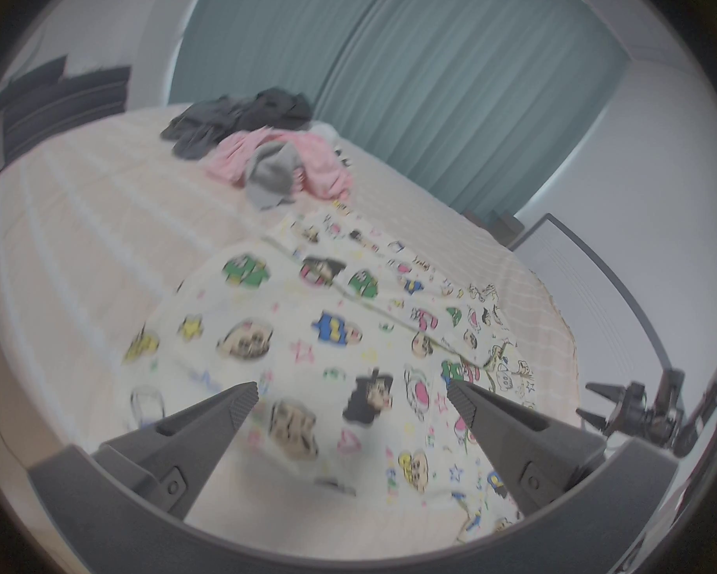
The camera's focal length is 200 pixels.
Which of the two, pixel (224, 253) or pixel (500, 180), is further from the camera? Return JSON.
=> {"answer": "pixel (500, 180)"}
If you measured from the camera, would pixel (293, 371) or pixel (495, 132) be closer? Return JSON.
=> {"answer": "pixel (293, 371)"}
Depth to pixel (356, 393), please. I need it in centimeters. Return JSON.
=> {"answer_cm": 18}
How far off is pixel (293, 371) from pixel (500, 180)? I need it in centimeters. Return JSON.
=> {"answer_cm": 183}
